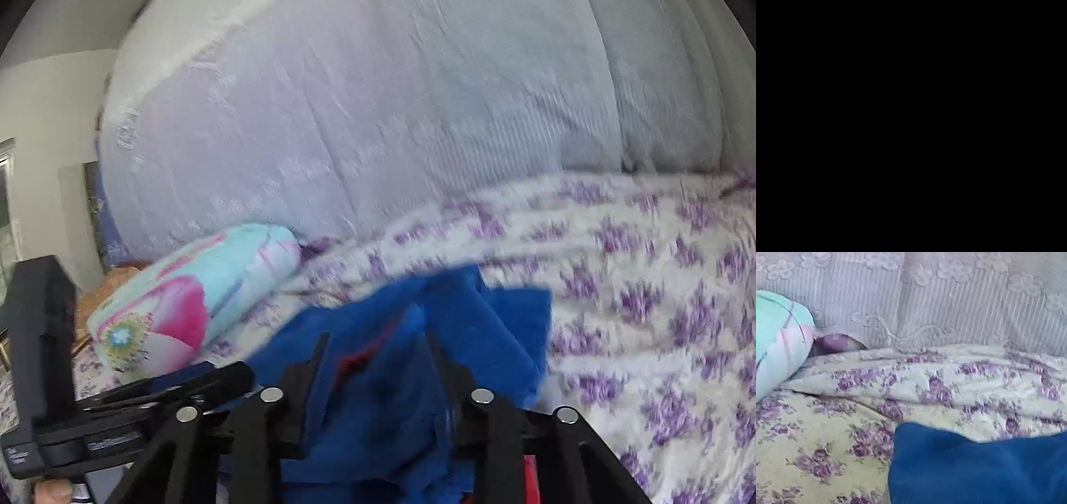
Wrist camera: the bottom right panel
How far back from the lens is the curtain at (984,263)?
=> Around 39.9 cm
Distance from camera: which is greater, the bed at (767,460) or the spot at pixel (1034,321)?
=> The spot at pixel (1034,321)
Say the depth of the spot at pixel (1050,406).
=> Around 34.8 cm
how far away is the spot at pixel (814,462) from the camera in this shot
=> Around 27.4 cm
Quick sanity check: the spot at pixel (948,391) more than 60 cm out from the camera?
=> No
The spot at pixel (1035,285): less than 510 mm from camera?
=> Yes
